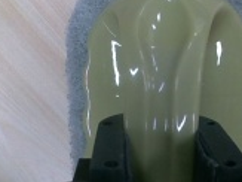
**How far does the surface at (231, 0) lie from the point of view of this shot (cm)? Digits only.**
10.1

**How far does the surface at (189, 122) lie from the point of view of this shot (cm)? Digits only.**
9.0

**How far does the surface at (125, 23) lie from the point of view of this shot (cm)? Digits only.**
9.5

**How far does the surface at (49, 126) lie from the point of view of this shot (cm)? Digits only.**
23.9

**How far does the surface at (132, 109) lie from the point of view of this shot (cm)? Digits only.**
9.3

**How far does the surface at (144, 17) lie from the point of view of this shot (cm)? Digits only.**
9.3

